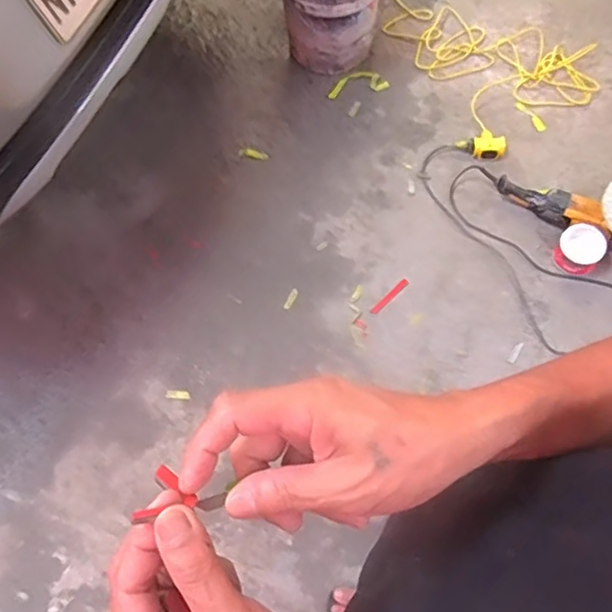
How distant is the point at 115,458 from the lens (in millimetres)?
1410

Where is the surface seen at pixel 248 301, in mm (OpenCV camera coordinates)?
(-144, -12, 1529)

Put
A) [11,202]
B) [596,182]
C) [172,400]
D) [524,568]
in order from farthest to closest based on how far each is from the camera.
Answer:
[596,182], [172,400], [11,202], [524,568]

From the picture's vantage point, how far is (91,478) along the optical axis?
139.3cm

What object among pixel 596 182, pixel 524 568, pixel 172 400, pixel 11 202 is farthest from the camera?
pixel 596 182

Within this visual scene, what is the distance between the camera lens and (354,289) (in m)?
1.511

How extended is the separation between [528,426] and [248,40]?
1750 millimetres

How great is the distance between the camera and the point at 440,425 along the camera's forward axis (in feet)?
0.991

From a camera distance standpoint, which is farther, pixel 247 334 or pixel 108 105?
pixel 108 105

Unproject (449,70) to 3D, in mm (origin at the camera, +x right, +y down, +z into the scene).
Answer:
(419, -686, 1738)

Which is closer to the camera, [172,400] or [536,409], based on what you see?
[536,409]

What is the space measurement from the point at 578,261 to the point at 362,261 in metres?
0.534

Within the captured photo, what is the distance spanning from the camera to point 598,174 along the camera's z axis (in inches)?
63.60

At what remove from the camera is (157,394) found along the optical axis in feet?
4.752

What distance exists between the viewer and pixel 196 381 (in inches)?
57.47

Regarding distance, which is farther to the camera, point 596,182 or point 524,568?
point 596,182

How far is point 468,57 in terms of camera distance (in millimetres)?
1752

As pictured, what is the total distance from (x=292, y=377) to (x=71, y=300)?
1.949ft

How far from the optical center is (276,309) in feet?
4.980

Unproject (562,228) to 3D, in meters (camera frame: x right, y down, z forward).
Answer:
(0.652, -0.196, 1.511)

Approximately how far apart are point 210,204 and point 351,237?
0.392 meters

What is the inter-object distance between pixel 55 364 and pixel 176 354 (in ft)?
0.967

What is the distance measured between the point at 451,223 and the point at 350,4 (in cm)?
61.1
